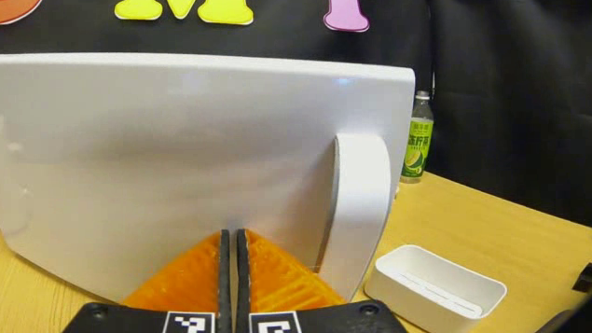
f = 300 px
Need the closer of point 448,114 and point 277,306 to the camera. point 277,306
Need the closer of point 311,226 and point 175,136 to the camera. point 175,136
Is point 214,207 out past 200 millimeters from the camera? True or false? false
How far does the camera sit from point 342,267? around 143 millimeters
